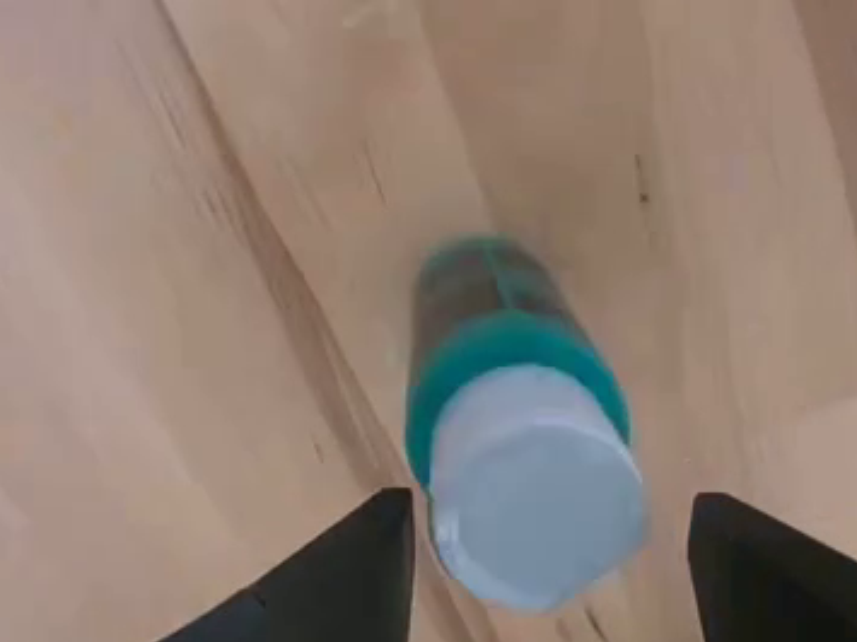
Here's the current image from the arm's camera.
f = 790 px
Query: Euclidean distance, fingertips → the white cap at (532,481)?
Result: 0.021m.
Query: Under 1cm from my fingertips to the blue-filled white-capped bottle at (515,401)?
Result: No.
